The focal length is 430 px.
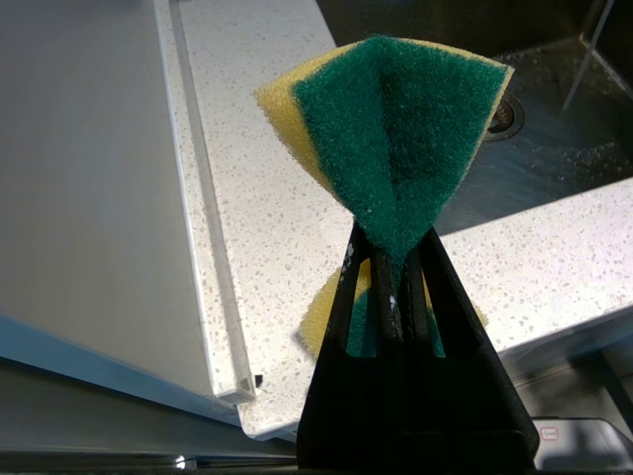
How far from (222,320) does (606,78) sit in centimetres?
75.6

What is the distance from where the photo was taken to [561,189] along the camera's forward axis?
0.609m

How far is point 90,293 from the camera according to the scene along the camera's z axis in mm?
165

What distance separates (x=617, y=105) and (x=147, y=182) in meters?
0.732

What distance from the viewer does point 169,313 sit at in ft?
0.781

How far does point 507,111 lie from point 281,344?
581 mm

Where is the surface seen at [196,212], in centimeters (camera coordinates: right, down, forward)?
(-9.1, -1.9, 33.9)

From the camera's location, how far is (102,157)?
216mm

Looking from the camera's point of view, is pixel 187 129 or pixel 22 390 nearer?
pixel 22 390

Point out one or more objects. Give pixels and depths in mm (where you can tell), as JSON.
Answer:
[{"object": "speckled tabletop", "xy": [591, 237], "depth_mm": 326}, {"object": "sponge", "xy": [392, 126]}]

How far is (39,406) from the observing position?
16.9cm

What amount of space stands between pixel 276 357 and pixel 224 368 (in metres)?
0.050

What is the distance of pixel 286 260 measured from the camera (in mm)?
355

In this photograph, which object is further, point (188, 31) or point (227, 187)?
point (188, 31)

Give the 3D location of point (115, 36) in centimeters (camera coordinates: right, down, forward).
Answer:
(-13.2, -13.2, 29.7)

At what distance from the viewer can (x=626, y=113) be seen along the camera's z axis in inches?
25.60

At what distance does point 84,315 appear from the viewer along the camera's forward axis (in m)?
0.156

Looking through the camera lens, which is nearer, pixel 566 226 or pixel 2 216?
pixel 2 216
